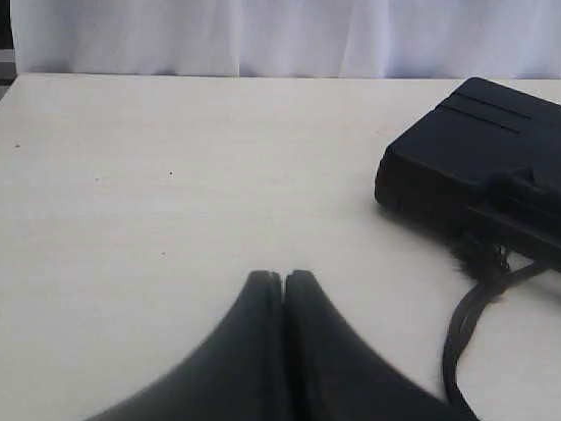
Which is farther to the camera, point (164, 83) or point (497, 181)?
point (164, 83)

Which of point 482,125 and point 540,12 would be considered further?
point 540,12

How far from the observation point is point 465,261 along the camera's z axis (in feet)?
1.24

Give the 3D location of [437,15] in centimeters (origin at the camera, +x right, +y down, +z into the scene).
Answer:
(20.0, -24.8, 63.5)

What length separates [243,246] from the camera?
1.277 feet

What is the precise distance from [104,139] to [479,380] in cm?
39.5

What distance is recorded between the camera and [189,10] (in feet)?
1.91

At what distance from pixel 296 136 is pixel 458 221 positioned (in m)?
0.21

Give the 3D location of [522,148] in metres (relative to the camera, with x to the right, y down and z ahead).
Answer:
(0.192, -0.049, 0.396)

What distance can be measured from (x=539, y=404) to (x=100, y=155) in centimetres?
40.4

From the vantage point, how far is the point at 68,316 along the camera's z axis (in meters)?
0.33

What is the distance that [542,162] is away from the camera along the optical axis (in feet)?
1.25

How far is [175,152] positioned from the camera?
19.28 inches

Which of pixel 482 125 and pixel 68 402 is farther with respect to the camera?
pixel 482 125

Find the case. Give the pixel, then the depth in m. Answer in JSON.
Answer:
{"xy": [513, 178], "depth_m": 0.355}

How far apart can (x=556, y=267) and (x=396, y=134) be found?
0.24 meters

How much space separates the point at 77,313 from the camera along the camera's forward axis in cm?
33.0

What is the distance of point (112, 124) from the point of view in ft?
1.72
